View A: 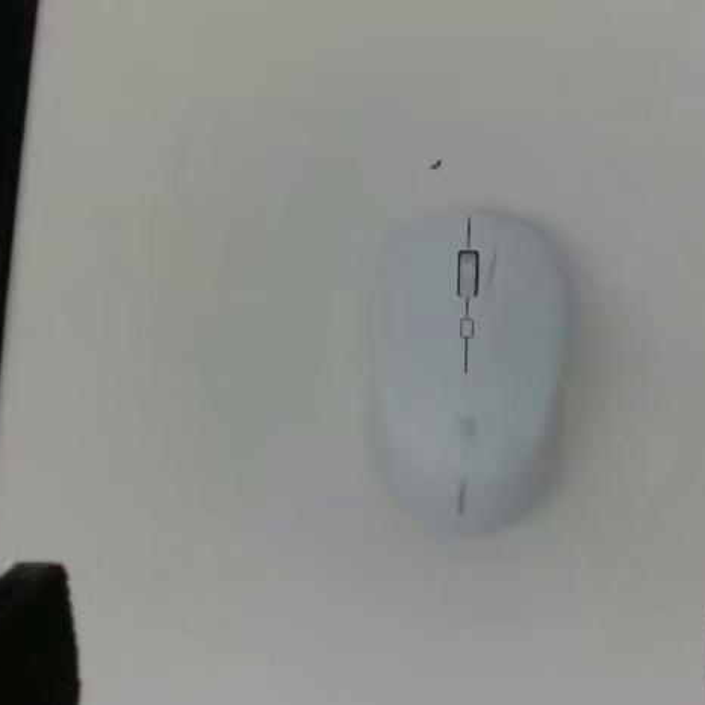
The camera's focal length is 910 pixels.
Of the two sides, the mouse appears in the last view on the right.
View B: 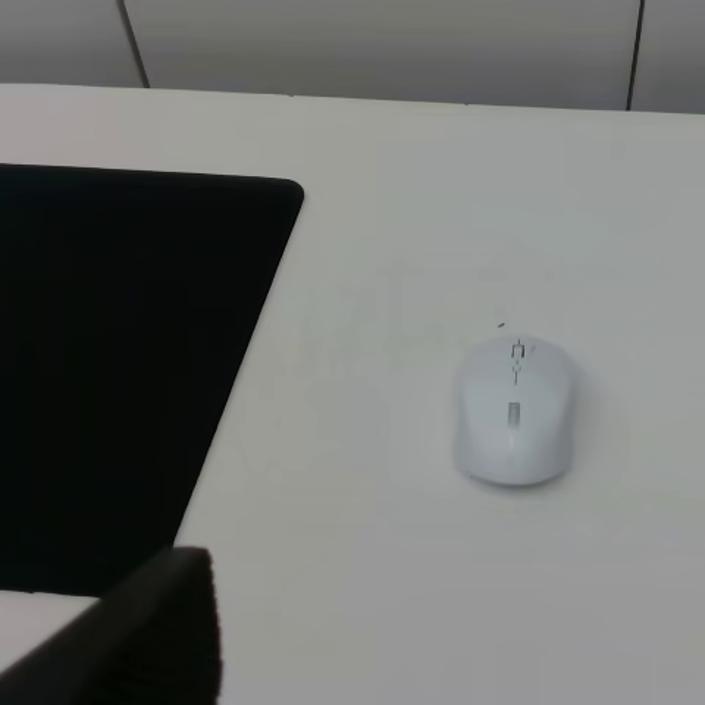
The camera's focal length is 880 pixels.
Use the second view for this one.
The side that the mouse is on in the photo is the right.
